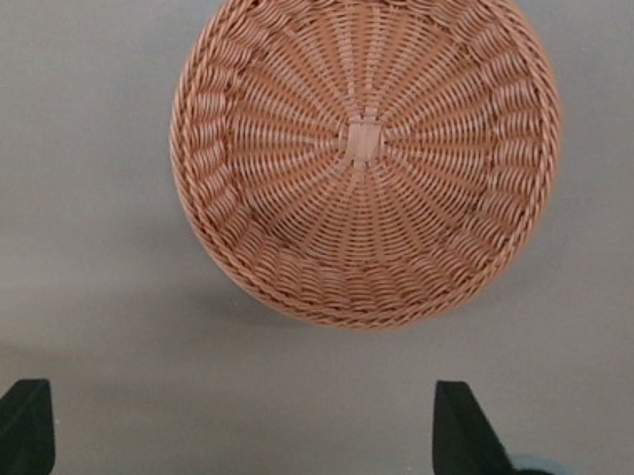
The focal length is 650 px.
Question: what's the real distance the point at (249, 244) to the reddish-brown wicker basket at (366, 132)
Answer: 0.131 m

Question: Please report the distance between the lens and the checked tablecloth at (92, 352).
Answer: can't see any checked tablecloth

